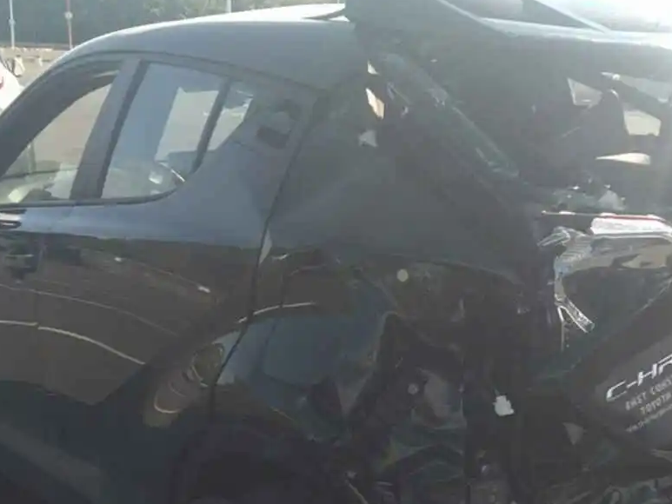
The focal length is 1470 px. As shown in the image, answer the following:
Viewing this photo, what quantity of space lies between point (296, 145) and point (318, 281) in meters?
0.47

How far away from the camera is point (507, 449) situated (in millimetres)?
3087

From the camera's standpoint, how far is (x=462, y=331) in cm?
318

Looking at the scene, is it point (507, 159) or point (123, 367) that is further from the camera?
point (123, 367)

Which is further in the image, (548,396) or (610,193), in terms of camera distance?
(610,193)

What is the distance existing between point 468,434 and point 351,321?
402mm

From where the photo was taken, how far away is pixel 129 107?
4.66m

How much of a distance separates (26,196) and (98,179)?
2.15ft

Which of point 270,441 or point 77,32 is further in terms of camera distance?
point 77,32

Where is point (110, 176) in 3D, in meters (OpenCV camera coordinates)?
(-0.69, -0.23, 4.58)

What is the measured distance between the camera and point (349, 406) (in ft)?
10.7

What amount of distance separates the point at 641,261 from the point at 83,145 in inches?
93.8

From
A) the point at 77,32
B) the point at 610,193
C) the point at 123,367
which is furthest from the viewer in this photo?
the point at 77,32

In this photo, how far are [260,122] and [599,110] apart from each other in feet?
3.38

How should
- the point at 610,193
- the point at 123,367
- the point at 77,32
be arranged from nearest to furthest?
the point at 610,193, the point at 123,367, the point at 77,32

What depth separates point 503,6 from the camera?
3.78 metres

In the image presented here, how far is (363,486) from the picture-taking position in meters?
3.22

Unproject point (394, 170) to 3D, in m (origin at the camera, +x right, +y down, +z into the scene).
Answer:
(0.14, -0.19, 3.49)

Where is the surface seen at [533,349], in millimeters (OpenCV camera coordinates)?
(414, 204, 3061)

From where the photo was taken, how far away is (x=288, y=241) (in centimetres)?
362

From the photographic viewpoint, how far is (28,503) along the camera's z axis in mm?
5852

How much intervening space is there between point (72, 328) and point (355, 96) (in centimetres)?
136

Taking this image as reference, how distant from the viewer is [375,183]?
3.51 metres
